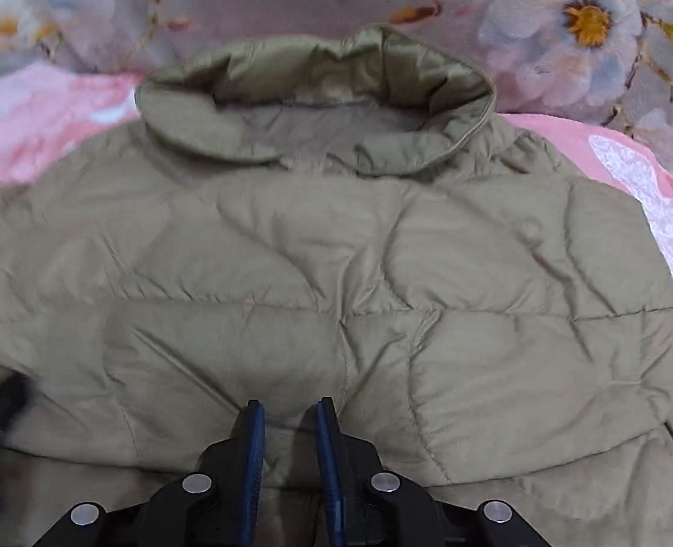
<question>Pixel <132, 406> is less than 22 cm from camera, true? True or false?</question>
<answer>True</answer>
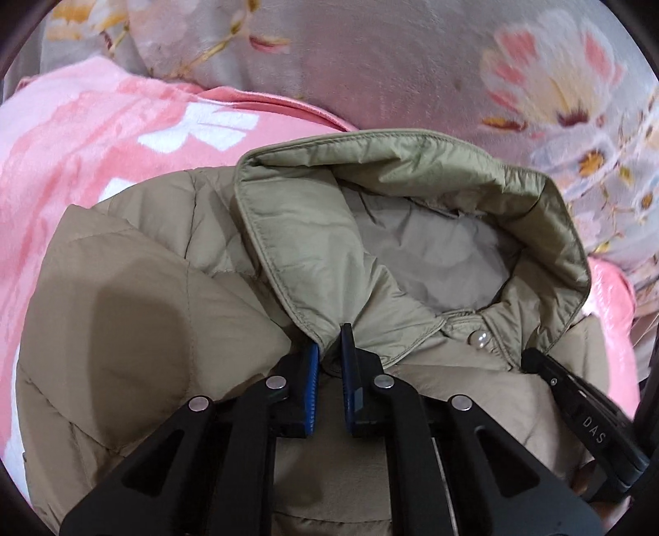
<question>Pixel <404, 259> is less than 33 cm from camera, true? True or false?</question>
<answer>True</answer>
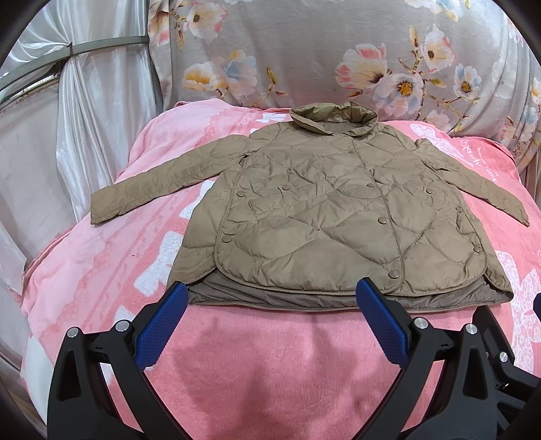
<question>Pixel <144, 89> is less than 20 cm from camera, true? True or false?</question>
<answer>False</answer>
